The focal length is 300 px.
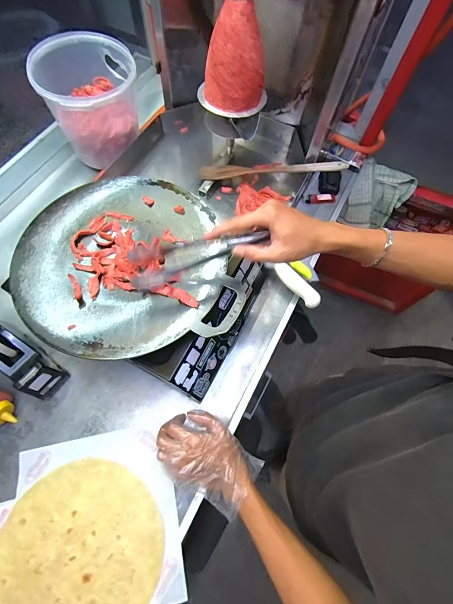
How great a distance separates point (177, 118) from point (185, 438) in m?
0.754

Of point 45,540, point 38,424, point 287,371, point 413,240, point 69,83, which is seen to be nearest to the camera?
point 413,240

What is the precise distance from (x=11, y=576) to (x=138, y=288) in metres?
0.468

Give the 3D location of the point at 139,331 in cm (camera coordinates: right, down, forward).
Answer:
(-12.8, 4.4, 43.7)

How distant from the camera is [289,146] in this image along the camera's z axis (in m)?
0.778

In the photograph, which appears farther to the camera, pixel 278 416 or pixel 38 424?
pixel 278 416

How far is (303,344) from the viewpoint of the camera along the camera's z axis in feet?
5.211

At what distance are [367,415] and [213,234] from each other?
30.7 cm

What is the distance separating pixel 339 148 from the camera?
2.639 feet

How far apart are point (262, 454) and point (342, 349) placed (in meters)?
0.661

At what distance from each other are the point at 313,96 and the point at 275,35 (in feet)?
0.445

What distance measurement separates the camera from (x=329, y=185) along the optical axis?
29.24 inches

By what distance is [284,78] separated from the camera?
64.2 cm

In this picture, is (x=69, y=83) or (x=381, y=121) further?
(x=381, y=121)

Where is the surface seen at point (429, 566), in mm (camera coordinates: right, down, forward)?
(142, 184, 206)

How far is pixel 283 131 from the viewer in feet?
2.477

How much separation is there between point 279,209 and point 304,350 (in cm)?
129.8

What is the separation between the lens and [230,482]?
450mm

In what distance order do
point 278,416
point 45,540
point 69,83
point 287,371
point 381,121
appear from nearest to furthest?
point 45,540, point 69,83, point 381,121, point 278,416, point 287,371

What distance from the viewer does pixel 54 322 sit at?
1.432 ft

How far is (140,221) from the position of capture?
0.529 metres

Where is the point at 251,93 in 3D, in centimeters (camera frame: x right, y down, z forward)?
(4.6, -38.8, 55.0)

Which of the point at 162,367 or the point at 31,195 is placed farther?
the point at 31,195
